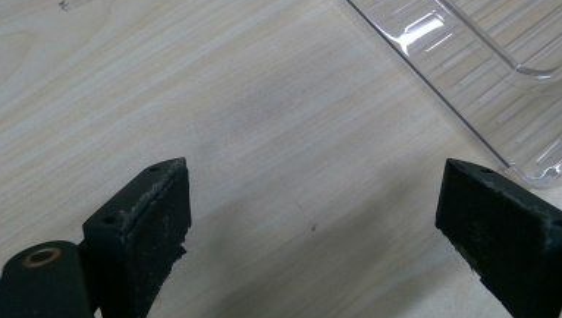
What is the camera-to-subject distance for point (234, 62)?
0.14m

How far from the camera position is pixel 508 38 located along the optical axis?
139mm

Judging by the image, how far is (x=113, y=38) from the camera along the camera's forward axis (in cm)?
14.2

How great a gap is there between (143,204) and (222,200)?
0.06 meters

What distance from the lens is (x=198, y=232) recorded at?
12.1 cm

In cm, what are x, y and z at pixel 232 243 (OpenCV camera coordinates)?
(-1.8, 3.2, 12.0)

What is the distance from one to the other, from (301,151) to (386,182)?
0.117 ft

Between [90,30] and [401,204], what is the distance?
154 mm

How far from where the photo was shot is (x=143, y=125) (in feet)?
0.43

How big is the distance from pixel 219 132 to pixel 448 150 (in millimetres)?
93

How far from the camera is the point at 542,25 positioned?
0.14 meters

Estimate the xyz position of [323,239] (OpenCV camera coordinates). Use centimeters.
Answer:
(1.6, 3.0, 12.0)

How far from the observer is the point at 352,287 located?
115mm

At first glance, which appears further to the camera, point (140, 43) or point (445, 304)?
point (140, 43)

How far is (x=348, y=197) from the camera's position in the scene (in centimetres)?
12.3

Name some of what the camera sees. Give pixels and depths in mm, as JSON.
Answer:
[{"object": "tray", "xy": [489, 68], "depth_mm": 136}]

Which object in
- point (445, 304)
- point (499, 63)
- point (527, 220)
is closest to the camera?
point (527, 220)

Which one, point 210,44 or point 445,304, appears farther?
point 210,44
